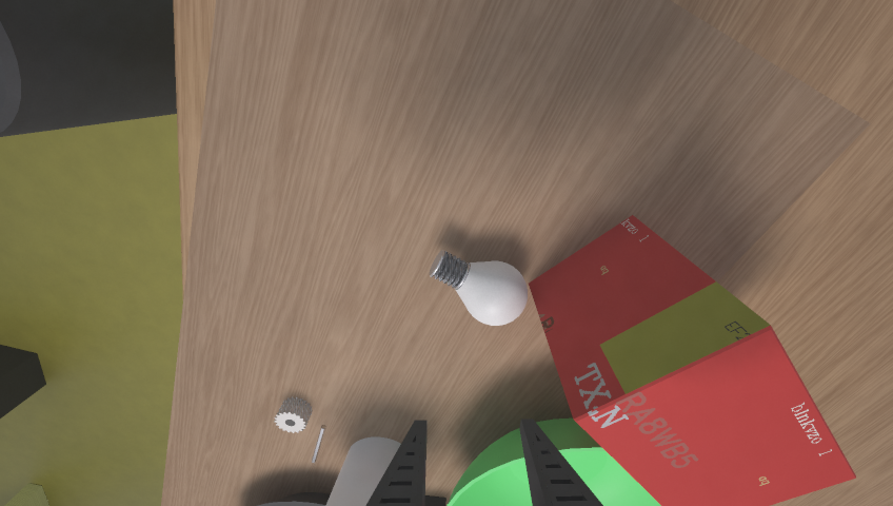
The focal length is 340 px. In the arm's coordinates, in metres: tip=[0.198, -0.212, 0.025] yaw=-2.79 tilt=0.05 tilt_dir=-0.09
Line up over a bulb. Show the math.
Bulb: at (483, 287)
Going straight down, the gripper lands at: (468, 292)
Error right in the image ≈ 0.008 m
Error up in the image ≈ 0.005 m
Image right, in the arm's axes = (cos(yaw), sin(yaw)) = (cos(-2.79), sin(-2.79)) = (-0.939, -0.344)
Image up, in the arm's axes = (-sin(yaw), cos(yaw)) = (0.344, -0.939)
Move = error right · image right + error up · image up = 0.008 · (-0.939, -0.344) + 0.005 · (0.344, -0.939) = (-0.006, -0.007) m
Target = tip + move = (0.198, -0.212) + (-0.006, -0.007) = (0.192, -0.219) m
Distance to move = √((-0.006)² + (-0.007)²) = 0.009 m
Already lined up (within 0.02 m)? 0.009 < 0.02, so yes
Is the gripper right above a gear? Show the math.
Gear: at (293, 414)
Going straight down, the gripper lands at: (468, 292)
Error right in the image ≈ -0.127 m
Error up in the image ≈ -0.122 m
Image right, in the arm's axes = (cos(yaw), sin(yaw)) = (cos(-2.79), sin(-2.79)) = (-0.939, -0.344)
Image up, in the arm's axes = (-sin(yaw), cos(yaw)) = (0.344, -0.939)
Move = error right · image right + error up · image up = -0.127 · (-0.939, -0.344) + (-0.122) · (0.344, -0.939) = (0.077, 0.158) m
Target = tip + move = (0.198, -0.212) + (0.077, 0.158) = (0.275, -0.054) m
Distance to move = √(0.077² + 0.158²) = 0.176 m
Lined up (within 0.02 m)? 0.176 ≥ 0.02, so no
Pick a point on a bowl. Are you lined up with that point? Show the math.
Bowl: at (515, 477)
Going straight down, the gripper lands at: (468, 292)
Error right in the image ≈ 0.048 m
Error up in the image ≈ -0.206 m
Image right, in the arm's axes = (cos(yaw), sin(yaw)) = (cos(-2.79), sin(-2.79)) = (-0.939, -0.344)
Image up, in the arm's axes = (-sin(yaw), cos(yaw)) = (0.344, -0.939)
Move = error right · image right + error up · image up = 0.048 · (-0.939, -0.344) + (-0.206) · (0.344, -0.939) = (-0.116, 0.177) m
Target = tip + move = (0.198, -0.212) + (-0.116, 0.177) = (0.082, -0.035) m
Distance to move = √((-0.116)² + 0.177²) = 0.212 m
Lined up (within 0.02 m)? 0.212 ≥ 0.02, so no
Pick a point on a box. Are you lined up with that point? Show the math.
Box: at (680, 377)
Going straight down, the gripper lands at: (468, 292)
Error right in the image ≈ 0.070 m
Error up in the image ≈ 0.013 m, after correcting for the viewing angle (in raw pixels, the point is below the landing spot)
Image right, in the arm's axes = (cos(yaw), sin(yaw)) = (cos(-2.79), sin(-2.79)) = (-0.939, -0.344)
Image up, in the arm's axes = (-sin(yaw), cos(yaw)) = (0.344, -0.939)
Move = error right · image right + error up · image up = 0.070 · (-0.939, -0.344) + 0.013 · (0.344, -0.939) = (-0.061, -0.036) m
Target = tip + move = (0.198, -0.212) + (-0.061, -0.036) = (0.137, -0.248) m
Distance to move = √((-0.061)² + (-0.036)²) = 0.071 m
Lined up (within 0.02 m)? 0.071 ≥ 0.02, so no
